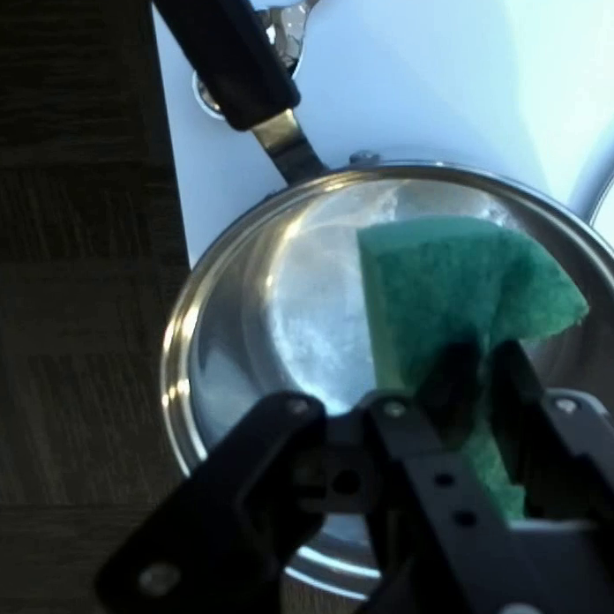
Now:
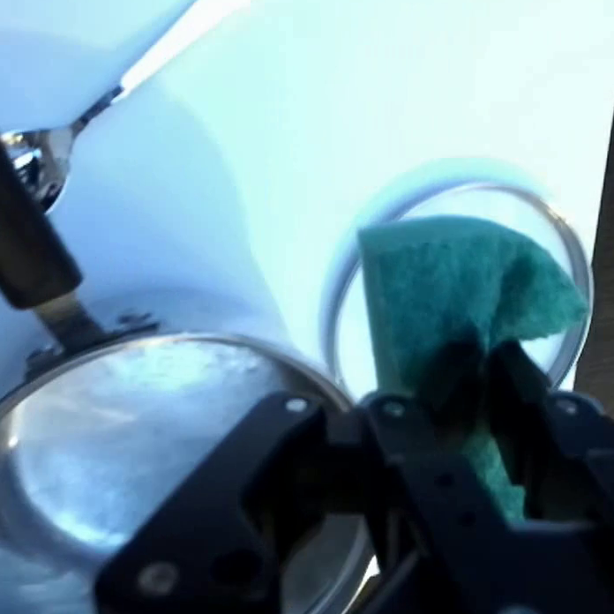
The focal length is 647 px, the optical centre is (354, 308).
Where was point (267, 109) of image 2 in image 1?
out of view
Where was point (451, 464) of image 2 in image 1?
on the gripper
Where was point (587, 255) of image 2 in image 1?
out of view
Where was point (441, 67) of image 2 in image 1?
out of view
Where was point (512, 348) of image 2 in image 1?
on the gripper
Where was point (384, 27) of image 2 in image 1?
out of view
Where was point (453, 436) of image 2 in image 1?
on the gripper
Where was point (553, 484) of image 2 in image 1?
on the gripper
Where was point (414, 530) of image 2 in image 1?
on the gripper
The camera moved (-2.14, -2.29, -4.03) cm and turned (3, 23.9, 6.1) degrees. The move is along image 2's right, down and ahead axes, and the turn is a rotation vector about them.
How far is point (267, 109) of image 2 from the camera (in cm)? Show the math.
Match in image 1: out of view, so can't triangulate
Depth ≈ 30.9 cm
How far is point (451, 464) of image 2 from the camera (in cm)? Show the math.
Match in image 1: it moves with the camera, so can't triangulate
Depth ≈ 10.2 cm
